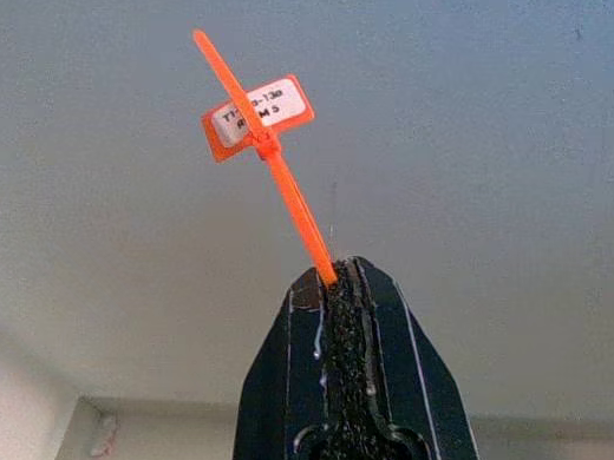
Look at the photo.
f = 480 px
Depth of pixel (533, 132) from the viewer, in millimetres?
307 millimetres

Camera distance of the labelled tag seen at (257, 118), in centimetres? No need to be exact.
12 centimetres

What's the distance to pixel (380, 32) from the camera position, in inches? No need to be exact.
11 inches

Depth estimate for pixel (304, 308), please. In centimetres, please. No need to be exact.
9 centimetres

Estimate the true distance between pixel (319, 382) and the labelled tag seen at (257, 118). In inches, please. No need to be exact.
3 inches

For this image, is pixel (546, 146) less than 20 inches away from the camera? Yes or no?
Yes

